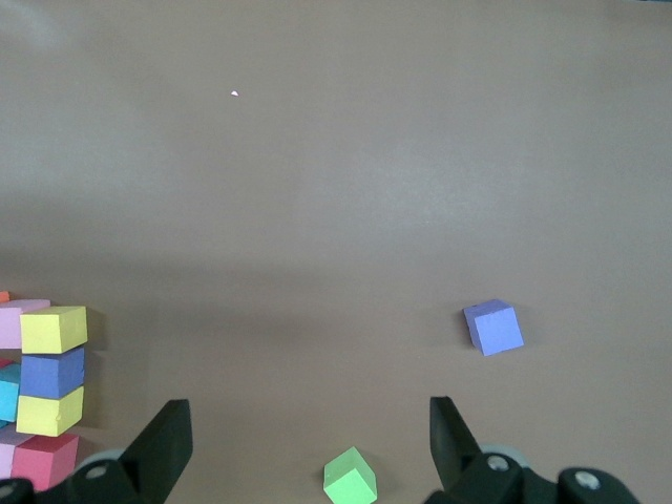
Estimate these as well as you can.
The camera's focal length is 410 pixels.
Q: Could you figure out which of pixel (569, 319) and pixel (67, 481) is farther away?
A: Pixel (569, 319) is further.
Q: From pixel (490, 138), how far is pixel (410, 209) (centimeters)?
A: Best guess: 16.2 centimetres.
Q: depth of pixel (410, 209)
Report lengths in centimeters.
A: Maybe 62.7 centimetres.
